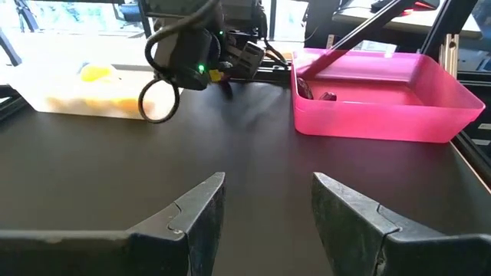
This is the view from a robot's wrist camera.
How far apart sideways are the gripper tips and the pink basket at <415, 107>, and in what direction?
Options: left: 8.2 inches | right: 8.2 inches
Answer:
right: 8.2 inches
How far should the end effector advance along its axis to be level with the pink basket at <415, 107>?
Options: 8.8 inches | 5.2 inches
Answer:
8.8 inches
